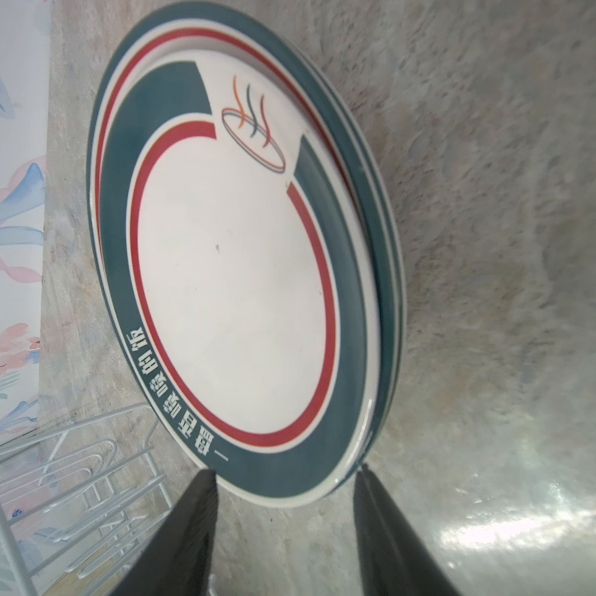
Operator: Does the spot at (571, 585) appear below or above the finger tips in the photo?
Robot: below
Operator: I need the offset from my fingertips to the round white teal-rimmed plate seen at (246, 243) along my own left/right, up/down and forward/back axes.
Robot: left by 0.6 inches / up by 1.8 inches / forward by 2.7 inches
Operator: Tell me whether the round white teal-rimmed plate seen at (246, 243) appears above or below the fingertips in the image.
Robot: above
